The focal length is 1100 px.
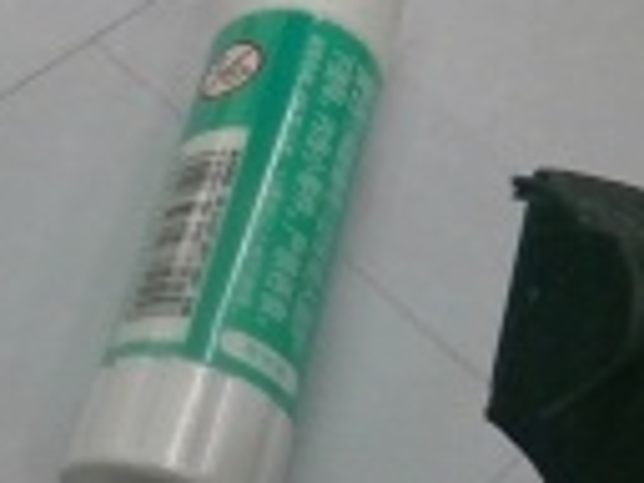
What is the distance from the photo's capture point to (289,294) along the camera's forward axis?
13.1 centimetres

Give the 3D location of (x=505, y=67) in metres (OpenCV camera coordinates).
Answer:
(0.028, -0.028, 0.191)

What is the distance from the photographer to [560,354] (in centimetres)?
10.5

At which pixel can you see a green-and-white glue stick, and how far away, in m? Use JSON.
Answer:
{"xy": [249, 233], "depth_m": 0.133}

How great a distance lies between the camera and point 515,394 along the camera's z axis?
0.113 metres

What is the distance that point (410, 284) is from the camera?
0.536 feet

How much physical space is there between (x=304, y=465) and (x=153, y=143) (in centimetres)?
5.6

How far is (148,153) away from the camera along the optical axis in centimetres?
16.8

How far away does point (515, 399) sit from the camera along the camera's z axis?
0.369 ft

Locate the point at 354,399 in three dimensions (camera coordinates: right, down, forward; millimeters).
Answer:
(4, 21, 151)

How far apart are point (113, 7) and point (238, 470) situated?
0.310ft

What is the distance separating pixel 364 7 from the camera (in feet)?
0.525

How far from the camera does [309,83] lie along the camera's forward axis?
0.485 feet

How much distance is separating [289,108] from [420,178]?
36 millimetres

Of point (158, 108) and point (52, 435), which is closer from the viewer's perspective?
point (52, 435)

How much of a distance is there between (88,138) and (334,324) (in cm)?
4.7
